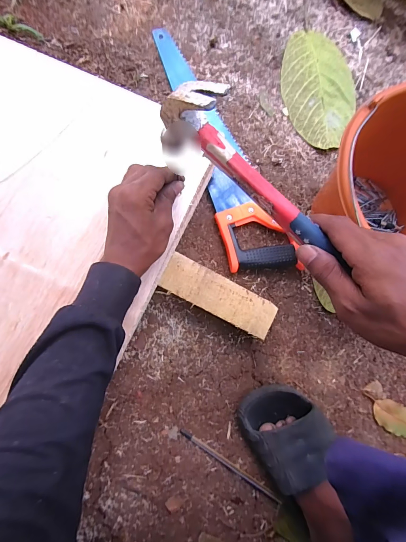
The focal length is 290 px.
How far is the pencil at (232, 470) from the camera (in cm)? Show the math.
Opposite edges: (179, 430), (281, 502)
Real span across the view ≈ 18.8 cm
Apparent span = √((281 − 179)² + (502 − 430)²) = 125 px
Depth = focal length × real span ÷ apparent span = 290 × 18.8 ÷ 125 = 43.6 cm
